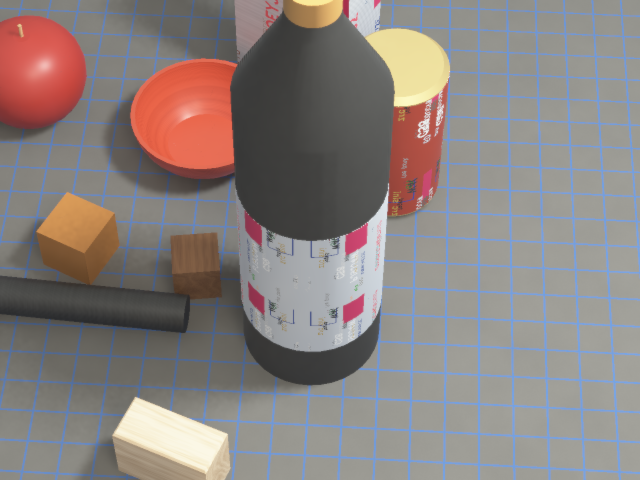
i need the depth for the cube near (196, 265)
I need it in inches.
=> ~41.7 inches
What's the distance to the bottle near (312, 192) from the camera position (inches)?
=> ~34.7 inches
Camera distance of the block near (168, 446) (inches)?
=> ~37.9 inches
